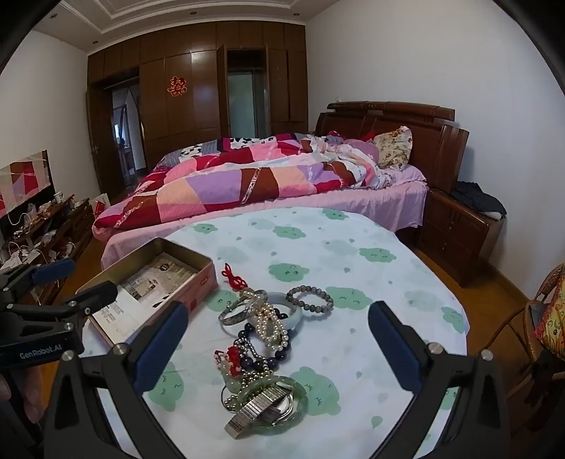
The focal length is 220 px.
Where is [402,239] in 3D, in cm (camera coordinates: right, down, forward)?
(89.5, -1.1, 134.6)

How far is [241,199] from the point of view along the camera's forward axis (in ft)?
3.091

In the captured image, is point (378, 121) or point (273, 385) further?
point (378, 121)

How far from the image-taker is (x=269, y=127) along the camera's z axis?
3.010 meters

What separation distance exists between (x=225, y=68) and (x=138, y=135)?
272.7cm

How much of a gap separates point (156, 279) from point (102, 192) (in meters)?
3.433

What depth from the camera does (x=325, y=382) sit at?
0.617 feet

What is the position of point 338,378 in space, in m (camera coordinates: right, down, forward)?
(0.067, 0.146, 0.191)

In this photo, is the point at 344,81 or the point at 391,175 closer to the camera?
the point at 391,175

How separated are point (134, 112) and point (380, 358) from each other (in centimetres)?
519.0

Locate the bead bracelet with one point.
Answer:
(311, 298)

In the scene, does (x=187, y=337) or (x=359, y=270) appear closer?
(x=187, y=337)

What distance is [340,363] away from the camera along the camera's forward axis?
207 mm

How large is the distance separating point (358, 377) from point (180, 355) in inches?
8.14

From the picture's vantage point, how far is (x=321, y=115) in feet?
8.353

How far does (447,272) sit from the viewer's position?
1086 millimetres

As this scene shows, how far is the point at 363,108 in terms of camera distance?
1790mm

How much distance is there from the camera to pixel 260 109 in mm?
3193
